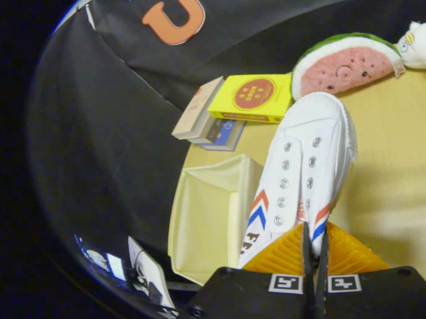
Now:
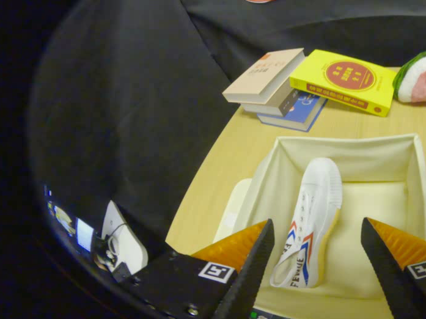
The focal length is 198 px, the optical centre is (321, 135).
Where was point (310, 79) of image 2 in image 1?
[222, 108]
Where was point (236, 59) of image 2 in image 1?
[185, 95]
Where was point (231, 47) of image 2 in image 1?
[178, 87]
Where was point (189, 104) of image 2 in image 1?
[160, 143]
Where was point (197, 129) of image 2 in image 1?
[174, 162]
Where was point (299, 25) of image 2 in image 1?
[218, 53]
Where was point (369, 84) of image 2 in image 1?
[269, 97]
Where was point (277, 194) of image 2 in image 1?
[197, 206]
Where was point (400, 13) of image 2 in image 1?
[293, 14]
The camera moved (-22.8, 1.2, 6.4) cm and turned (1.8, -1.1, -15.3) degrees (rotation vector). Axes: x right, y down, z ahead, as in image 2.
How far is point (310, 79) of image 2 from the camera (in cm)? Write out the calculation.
Same point in image 1: (222, 108)
Lens distortion: too large to triangulate
Depth ≈ 48.3 cm
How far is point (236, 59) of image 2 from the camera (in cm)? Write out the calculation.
Same point in image 1: (185, 95)
Lens distortion: too large to triangulate
Depth ≈ 81.7 cm
